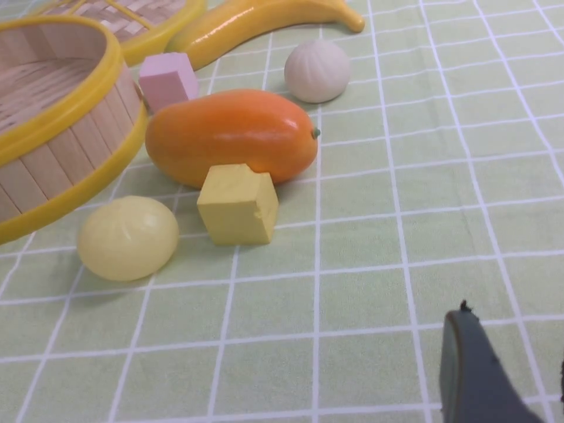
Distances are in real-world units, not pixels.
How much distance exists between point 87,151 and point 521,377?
30.1cm

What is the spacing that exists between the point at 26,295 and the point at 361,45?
0.33m

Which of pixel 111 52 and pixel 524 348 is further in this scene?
pixel 111 52

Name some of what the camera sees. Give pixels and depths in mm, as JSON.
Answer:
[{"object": "steamer basket", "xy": [42, 171], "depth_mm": 358}]

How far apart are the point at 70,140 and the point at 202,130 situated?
0.320 feet

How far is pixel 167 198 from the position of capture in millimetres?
374

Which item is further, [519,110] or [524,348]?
[519,110]

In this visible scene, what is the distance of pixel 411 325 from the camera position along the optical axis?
0.867 ft

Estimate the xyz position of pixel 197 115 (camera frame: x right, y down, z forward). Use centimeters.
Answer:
(-5.1, -5.8, 32.7)

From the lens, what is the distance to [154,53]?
0.51 m

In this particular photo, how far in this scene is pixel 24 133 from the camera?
13.34 inches

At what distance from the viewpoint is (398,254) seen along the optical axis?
298 mm

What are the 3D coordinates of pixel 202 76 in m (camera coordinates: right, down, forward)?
(-0.072, -0.123, 0.491)

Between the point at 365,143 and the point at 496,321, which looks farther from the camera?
the point at 365,143

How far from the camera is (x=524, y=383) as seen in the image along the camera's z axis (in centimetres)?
23.1

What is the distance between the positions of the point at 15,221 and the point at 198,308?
0.506 ft

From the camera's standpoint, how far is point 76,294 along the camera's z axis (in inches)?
12.44

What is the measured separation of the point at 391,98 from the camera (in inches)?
15.94
